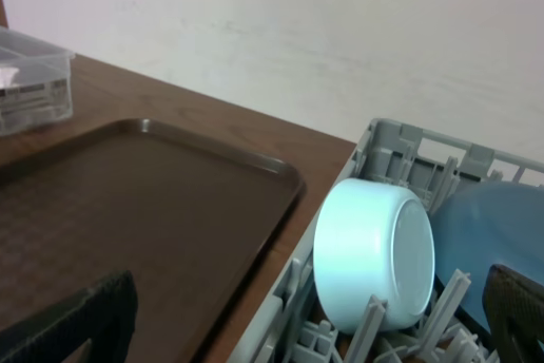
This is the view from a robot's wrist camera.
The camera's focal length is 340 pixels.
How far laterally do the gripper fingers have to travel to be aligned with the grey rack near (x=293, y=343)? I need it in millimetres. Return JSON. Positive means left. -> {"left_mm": 13}
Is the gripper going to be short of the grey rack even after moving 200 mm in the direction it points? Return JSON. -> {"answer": false}
